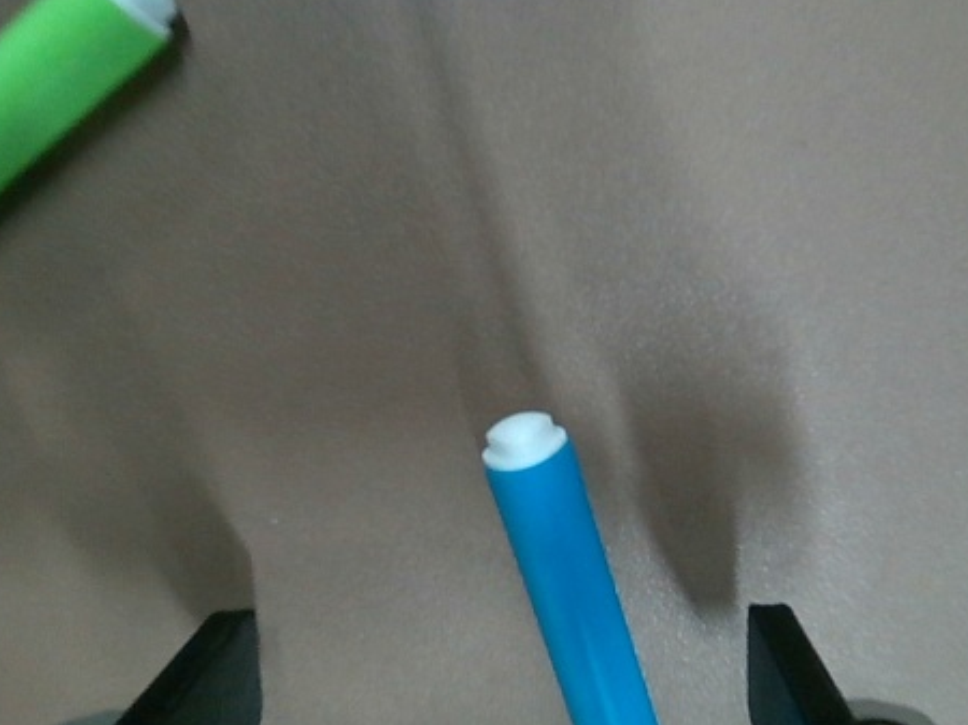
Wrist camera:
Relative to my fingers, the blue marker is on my right.
